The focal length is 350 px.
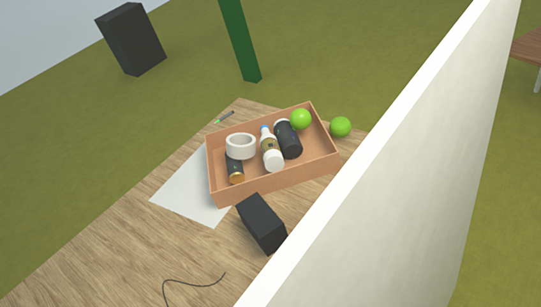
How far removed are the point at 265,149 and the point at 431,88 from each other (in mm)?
724

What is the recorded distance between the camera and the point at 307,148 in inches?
46.86

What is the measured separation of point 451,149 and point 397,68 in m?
2.36

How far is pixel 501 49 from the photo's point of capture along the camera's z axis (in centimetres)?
68.4

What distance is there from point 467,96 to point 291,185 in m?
0.61

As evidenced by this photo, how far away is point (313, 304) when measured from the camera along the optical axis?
1.042 ft

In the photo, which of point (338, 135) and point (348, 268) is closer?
point (348, 268)

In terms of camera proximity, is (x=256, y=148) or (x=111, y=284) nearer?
(x=111, y=284)

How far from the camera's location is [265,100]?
286.0cm

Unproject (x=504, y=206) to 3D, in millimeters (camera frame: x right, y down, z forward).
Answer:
(1122, 252, 1680)

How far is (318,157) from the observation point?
114.7cm

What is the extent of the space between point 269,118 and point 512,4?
78.6cm

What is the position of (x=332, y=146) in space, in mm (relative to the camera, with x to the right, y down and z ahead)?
(192, -23, 1082)

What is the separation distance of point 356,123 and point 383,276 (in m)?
1.98

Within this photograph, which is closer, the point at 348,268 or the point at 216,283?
the point at 348,268

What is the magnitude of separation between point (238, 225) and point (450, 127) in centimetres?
66.0

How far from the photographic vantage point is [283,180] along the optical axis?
1.06 meters

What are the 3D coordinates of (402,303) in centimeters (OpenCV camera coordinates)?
(24.7, 27.9, 65.4)

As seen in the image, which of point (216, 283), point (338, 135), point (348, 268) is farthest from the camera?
point (338, 135)

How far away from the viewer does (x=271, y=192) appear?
3.555 feet

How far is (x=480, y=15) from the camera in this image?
47.7cm

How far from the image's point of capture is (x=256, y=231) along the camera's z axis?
2.902 ft

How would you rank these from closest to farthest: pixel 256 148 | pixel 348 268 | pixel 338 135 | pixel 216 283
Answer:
pixel 348 268, pixel 216 283, pixel 338 135, pixel 256 148
